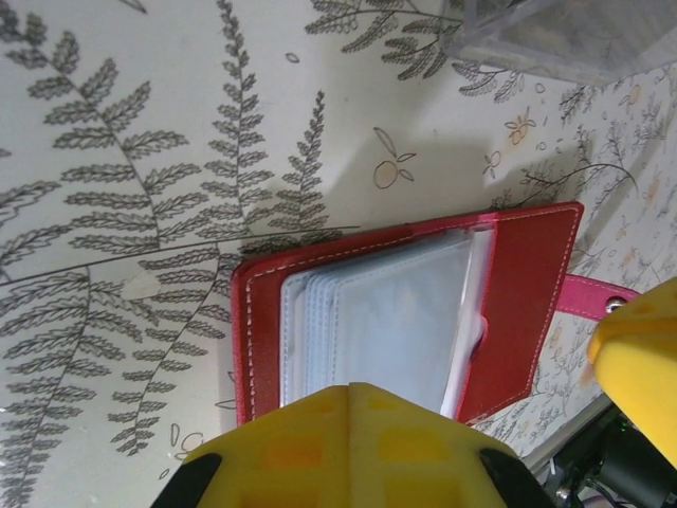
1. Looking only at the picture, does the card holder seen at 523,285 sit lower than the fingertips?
No
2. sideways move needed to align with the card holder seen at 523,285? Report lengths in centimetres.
Right by 7.4 centimetres
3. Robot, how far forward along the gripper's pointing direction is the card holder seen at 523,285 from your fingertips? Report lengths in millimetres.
82 millimetres
